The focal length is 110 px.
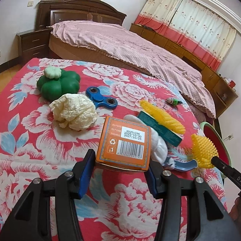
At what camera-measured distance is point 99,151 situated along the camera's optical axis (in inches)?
3.30

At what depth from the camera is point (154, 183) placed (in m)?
0.070

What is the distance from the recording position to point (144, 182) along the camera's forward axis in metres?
0.148

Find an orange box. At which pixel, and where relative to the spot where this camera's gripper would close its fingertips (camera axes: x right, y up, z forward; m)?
(123, 141), offset (0.005, 0.021, -0.039)

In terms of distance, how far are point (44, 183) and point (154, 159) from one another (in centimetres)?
13.8

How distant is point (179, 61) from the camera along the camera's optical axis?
1429 millimetres

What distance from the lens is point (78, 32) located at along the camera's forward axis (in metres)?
0.885

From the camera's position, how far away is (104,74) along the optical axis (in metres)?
0.299

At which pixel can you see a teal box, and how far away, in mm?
[159,127], 178 mm

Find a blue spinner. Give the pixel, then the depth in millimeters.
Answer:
(101, 97), 216 millimeters

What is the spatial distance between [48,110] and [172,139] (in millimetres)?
221

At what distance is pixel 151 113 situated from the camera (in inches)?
7.41

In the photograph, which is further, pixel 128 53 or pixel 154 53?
pixel 154 53

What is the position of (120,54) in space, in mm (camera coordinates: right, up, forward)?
(-1, 491, 742)

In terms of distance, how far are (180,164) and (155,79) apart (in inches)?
12.72

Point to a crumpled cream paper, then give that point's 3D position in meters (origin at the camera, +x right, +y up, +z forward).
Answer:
(74, 113), at (-0.063, 0.010, 0.146)

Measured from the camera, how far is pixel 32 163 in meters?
0.110

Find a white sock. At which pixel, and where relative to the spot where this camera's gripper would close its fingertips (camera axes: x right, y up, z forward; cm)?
(159, 146), offset (5.8, 0.0, 2.5)

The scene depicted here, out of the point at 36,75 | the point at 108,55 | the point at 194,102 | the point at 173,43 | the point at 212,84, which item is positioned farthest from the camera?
the point at 173,43

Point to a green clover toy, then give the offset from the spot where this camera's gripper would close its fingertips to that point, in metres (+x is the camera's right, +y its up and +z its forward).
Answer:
[58,85], offset (-0.110, 0.101, 0.048)

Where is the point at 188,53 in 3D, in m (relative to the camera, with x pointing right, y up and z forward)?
(1.682, 1.679, 2.093)

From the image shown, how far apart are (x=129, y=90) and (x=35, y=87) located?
23.1 cm

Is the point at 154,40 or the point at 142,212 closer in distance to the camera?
the point at 142,212
